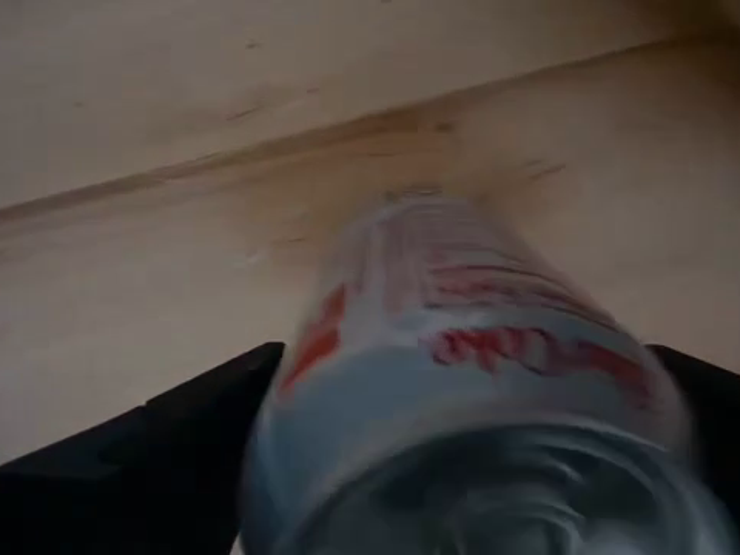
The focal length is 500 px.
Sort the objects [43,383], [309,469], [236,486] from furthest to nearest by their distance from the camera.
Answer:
[43,383] → [236,486] → [309,469]

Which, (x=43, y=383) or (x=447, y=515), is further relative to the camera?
(x=43, y=383)

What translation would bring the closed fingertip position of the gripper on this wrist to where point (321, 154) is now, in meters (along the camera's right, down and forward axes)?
(-0.036, -0.059, 0.052)

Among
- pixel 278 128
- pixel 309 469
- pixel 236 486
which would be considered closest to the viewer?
pixel 309 469

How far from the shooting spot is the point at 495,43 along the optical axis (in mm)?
148

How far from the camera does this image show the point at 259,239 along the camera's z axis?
0.168 meters

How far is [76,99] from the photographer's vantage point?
6.13 inches

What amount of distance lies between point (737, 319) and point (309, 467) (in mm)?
185

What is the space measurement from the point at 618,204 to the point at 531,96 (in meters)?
0.048

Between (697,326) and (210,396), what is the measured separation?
0.578 feet

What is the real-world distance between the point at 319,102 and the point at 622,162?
0.100 metres

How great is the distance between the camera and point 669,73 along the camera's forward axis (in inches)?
5.89

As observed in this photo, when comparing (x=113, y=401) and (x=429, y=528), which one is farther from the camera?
(x=113, y=401)

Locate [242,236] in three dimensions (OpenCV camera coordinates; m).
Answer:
(-0.041, -0.013, 0.167)

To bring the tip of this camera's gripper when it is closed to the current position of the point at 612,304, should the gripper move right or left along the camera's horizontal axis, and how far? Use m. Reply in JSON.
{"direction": "right", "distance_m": 0.067}

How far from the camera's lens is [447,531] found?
0.067 m

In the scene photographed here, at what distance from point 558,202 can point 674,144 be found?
4.3 cm

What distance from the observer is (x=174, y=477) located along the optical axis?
70 mm

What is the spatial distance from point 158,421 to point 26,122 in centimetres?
13.0

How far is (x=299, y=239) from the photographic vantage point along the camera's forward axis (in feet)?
0.550

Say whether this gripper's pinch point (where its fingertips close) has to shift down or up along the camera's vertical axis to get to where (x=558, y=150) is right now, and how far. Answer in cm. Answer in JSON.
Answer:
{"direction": "up", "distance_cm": 6.2}

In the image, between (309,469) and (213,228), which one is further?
(213,228)

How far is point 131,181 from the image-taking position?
16.3cm

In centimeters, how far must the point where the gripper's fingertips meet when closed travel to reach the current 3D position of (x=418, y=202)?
6.8

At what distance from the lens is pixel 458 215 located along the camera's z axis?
0.489 feet

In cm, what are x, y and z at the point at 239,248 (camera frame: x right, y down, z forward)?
(-4.2, -0.9, 16.9)

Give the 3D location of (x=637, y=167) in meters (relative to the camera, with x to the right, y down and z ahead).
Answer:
(0.089, -0.037, 0.158)
